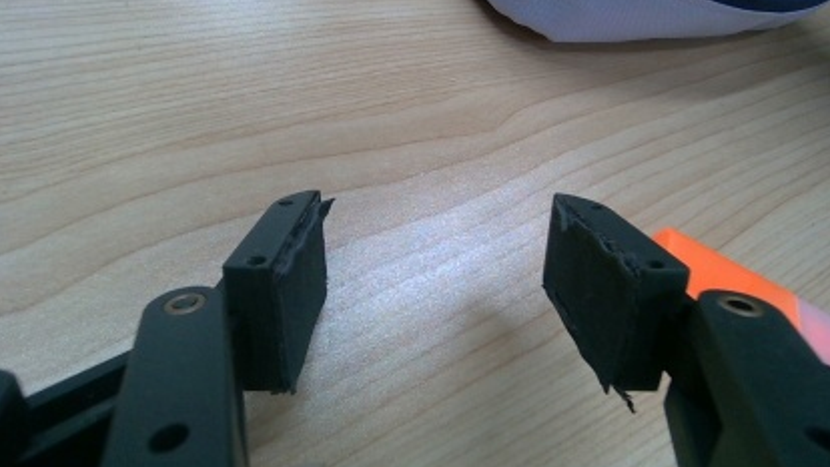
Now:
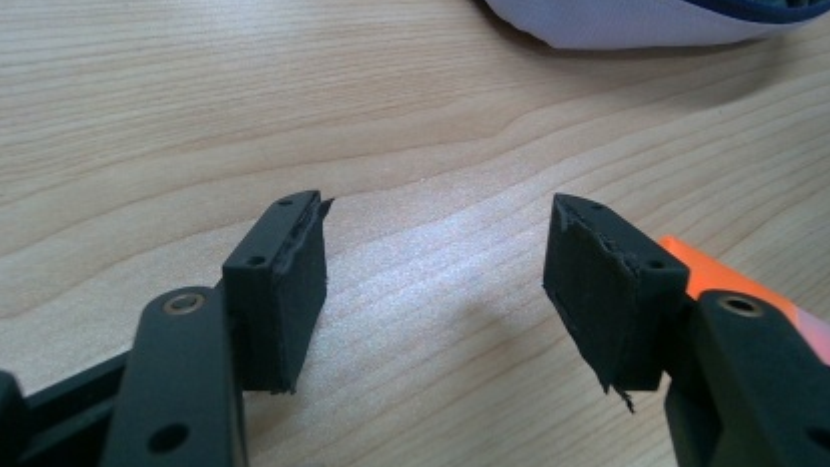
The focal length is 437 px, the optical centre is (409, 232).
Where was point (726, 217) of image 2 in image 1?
[727, 209]
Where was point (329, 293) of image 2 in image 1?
[330, 288]
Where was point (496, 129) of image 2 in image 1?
[495, 123]
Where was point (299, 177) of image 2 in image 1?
[299, 172]
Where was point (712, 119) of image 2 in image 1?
[713, 111]
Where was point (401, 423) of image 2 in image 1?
[402, 415]
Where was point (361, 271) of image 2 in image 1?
[362, 265]
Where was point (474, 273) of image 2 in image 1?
[474, 266]
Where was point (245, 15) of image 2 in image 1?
[244, 12]
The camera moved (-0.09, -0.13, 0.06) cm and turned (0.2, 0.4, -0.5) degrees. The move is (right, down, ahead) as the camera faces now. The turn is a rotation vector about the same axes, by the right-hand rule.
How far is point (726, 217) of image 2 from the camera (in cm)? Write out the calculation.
In image 1: (727, 209)
Lens distortion: small
Corrected for the turn = (727, 209) rotated by (-0.2, -0.4, 0.5) degrees = (722, 213)
Disparity in x = 722 - 726 = -4 px, too small to triangulate
Depth ≈ 15.8 cm
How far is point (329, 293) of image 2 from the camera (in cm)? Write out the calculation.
In image 1: (330, 288)
Lens distortion: small
Corrected for the turn = (330, 288) rotated by (-0.2, -0.4, 0.5) degrees = (326, 289)
Disparity in y = 289 - 293 = -4 px, too small to triangulate
Depth ≈ 10.6 cm
